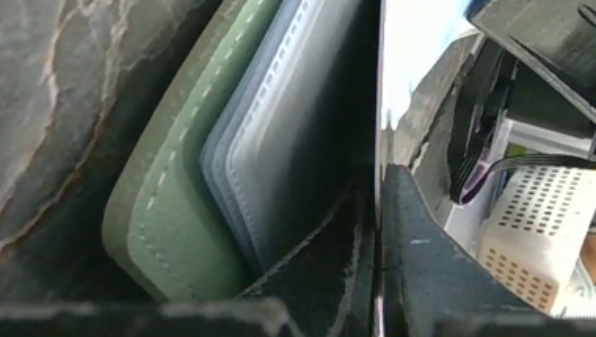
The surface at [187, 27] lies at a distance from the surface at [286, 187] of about 1.3 inches.
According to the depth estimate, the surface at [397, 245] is 3.9 inches from the camera.
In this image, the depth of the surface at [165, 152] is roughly 3.1 inches.
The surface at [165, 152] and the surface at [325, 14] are 1.5 inches apart.
